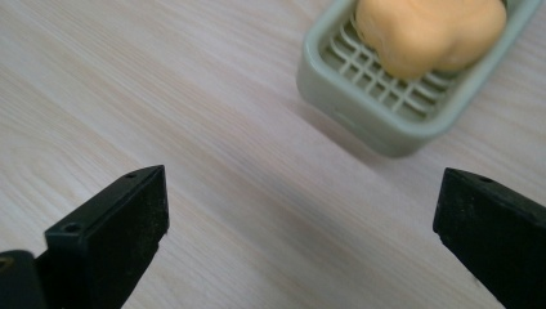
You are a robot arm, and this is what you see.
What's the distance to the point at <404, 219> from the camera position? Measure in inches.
The depth of the point at <404, 219> is 5.9 in.
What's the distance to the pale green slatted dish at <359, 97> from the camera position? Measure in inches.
The depth of the pale green slatted dish at <359, 97> is 5.2 in.
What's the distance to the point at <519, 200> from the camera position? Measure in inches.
The depth of the point at <519, 200> is 2.7 in.
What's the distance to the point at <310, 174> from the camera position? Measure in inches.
The depth of the point at <310, 174> is 6.1 in.
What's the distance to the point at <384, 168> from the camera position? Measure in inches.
The depth of the point at <384, 168> is 6.1 in.
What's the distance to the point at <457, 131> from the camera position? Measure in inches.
The depth of the point at <457, 131> is 6.3 in.
